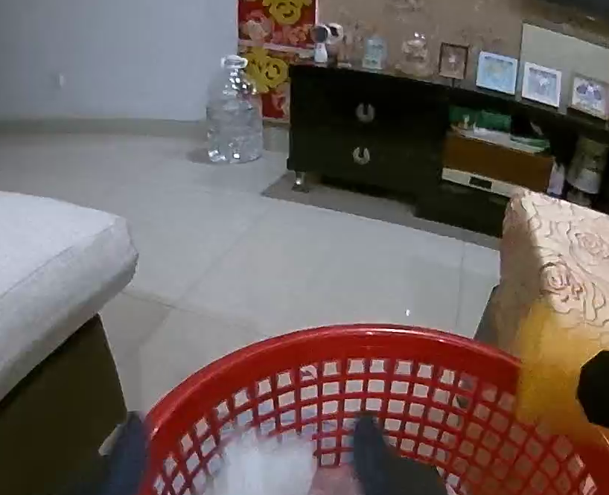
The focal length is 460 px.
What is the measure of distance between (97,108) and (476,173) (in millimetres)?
1893

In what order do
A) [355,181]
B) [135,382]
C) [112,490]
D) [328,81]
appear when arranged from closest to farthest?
[112,490], [135,382], [328,81], [355,181]

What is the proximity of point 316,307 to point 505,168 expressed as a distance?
2.592 ft

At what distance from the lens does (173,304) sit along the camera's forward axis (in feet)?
3.26

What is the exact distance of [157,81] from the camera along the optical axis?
6.690ft

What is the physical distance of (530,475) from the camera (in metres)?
0.19

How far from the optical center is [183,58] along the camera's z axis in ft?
6.38

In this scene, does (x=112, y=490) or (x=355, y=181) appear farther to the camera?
(x=355, y=181)

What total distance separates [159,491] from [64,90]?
260.5cm

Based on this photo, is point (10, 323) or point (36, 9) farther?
point (36, 9)

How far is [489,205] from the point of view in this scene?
1379 millimetres

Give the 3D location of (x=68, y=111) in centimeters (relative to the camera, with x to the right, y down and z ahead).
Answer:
(-129.2, -81.1, 227.7)

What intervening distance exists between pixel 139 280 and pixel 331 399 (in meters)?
0.94

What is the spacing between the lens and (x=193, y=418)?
0.18 m

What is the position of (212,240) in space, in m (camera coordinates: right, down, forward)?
(-0.252, -0.022, 1.258)

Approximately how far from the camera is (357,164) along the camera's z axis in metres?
1.46

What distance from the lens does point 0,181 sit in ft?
5.62

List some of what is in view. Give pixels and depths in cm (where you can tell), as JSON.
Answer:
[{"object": "red mesh basket", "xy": [395, 351]}, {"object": "dark TV cabinet", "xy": [395, 143], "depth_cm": 138.9}, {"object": "water jug", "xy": [235, 120]}]
